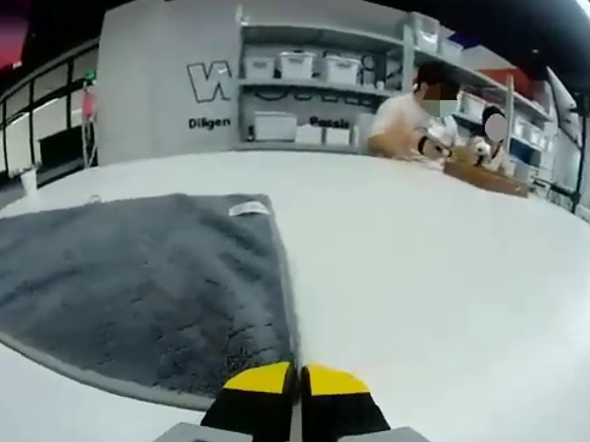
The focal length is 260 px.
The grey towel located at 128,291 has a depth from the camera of 15 cm.
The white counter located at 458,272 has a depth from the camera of 21 cm.
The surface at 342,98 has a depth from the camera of 263 cm.
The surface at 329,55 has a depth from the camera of 241 cm.
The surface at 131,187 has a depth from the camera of 50 cm.
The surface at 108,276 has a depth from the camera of 16 cm.
